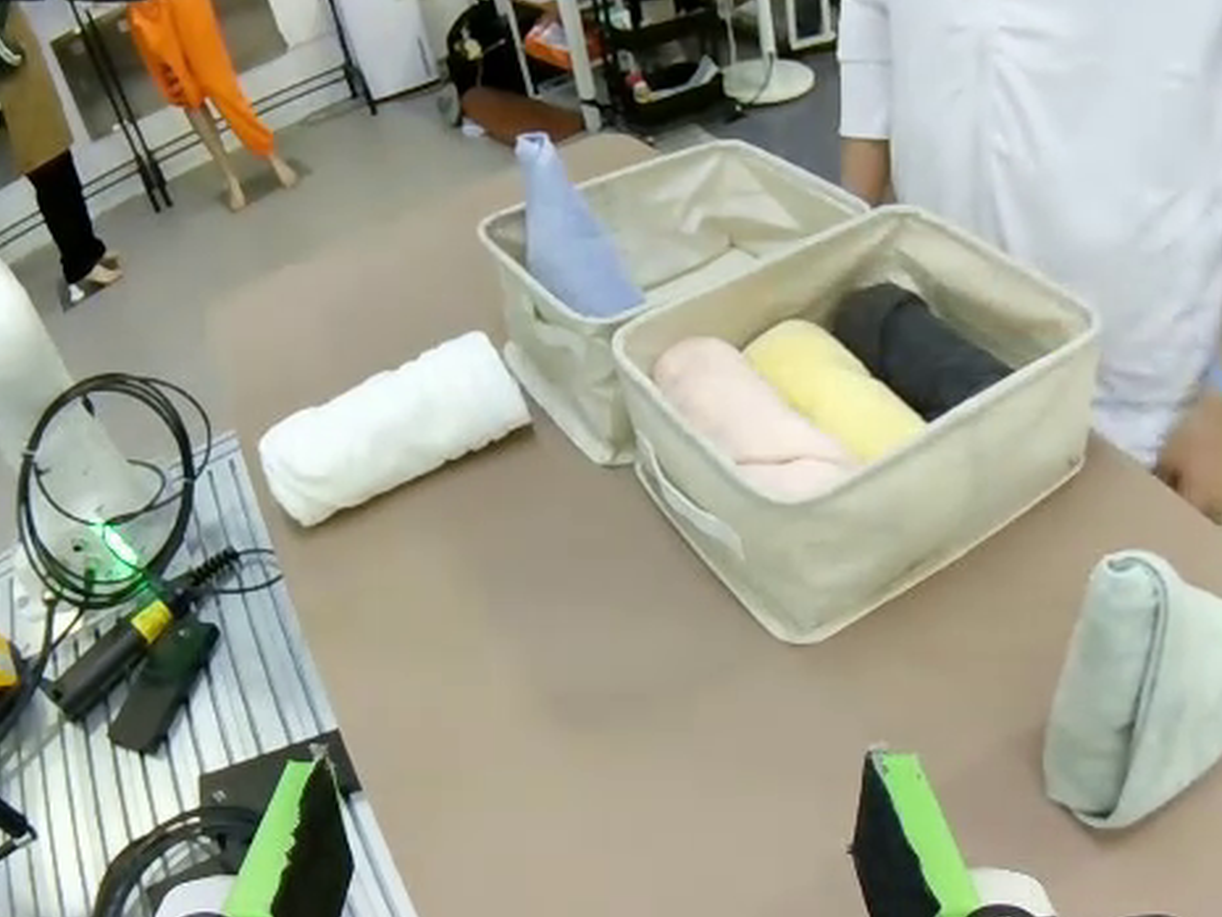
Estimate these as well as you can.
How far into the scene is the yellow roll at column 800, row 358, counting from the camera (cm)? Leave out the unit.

66.5

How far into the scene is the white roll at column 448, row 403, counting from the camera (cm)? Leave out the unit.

74.3

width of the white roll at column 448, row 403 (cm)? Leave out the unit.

8.5

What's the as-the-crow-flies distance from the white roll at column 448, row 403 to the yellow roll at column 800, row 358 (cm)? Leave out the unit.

27.5

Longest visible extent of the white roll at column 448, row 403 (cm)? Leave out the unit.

21.2

